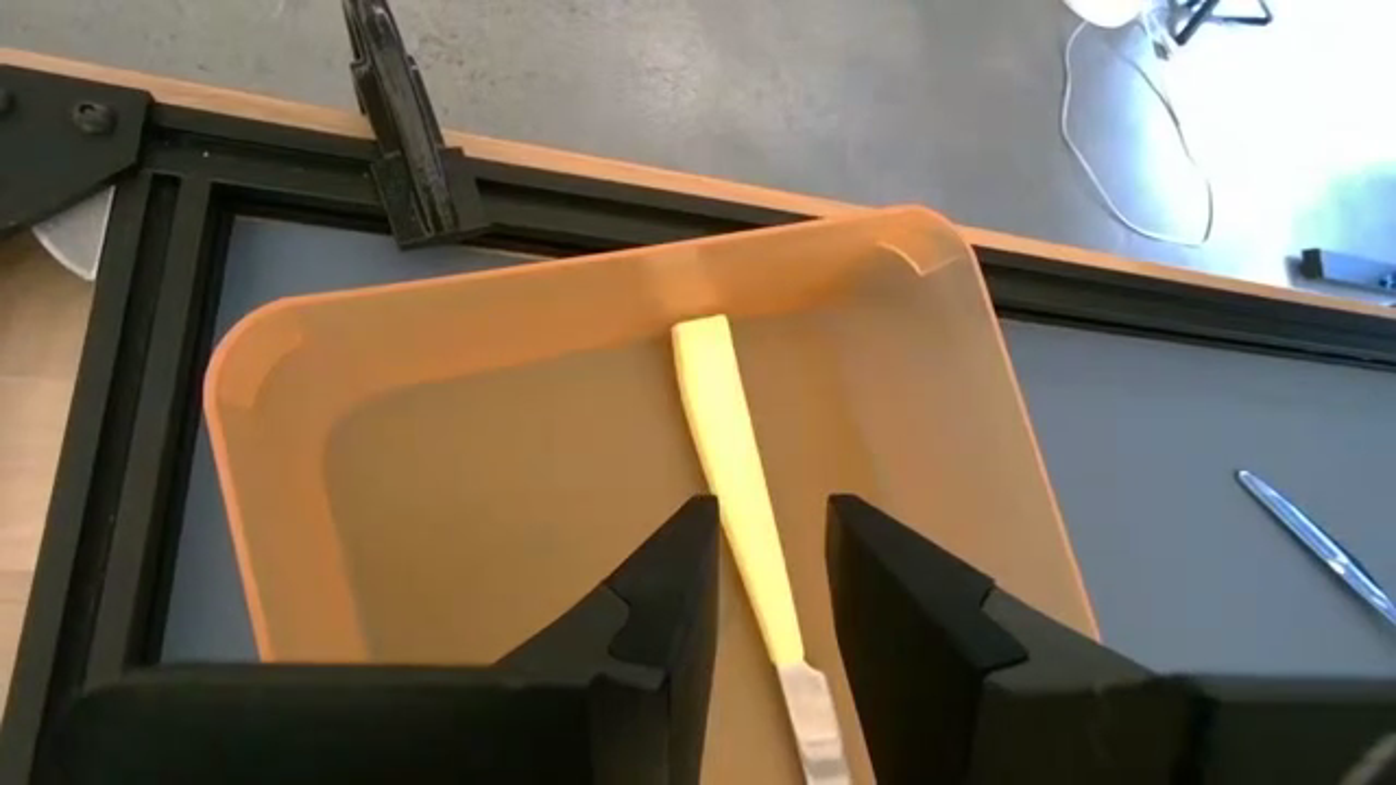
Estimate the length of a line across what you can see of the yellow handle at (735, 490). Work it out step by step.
Real span ≈ 10.9 cm
Edges: (696, 321), (776, 663)
Span in pixels = √((776 − 696)² + (663 − 321)²) = 351 px
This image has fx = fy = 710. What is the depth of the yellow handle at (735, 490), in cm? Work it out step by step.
Depth = focal length × real span / span in pixels = 710 × 10.9 / 351 = 22.0 cm
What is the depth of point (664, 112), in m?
1.224
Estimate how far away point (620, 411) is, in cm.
22.5
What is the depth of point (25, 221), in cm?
16.5
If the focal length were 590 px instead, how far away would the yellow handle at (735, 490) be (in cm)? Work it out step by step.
Depth = focal length × real span / span in pixels = 590 × 10.9 / 351 = 18.3 cm
